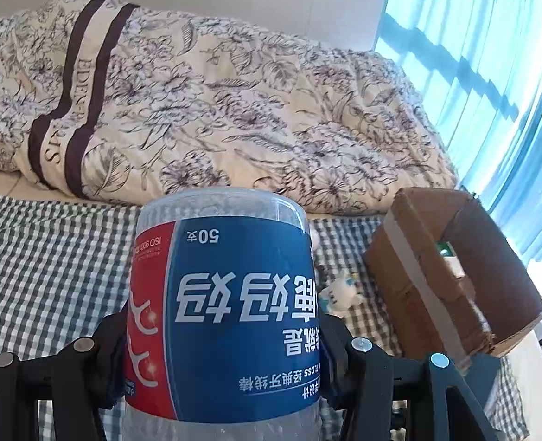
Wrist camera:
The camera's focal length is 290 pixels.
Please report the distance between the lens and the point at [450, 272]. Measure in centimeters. 29.1 centimeters
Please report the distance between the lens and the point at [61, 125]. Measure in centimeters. 41.1 centimeters
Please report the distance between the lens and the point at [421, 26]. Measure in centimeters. 108.9 centimeters
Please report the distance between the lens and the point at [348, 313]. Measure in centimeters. 40.3 centimeters
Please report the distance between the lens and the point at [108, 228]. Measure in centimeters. 41.0 centimeters
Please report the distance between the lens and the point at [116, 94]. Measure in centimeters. 54.4 centimeters
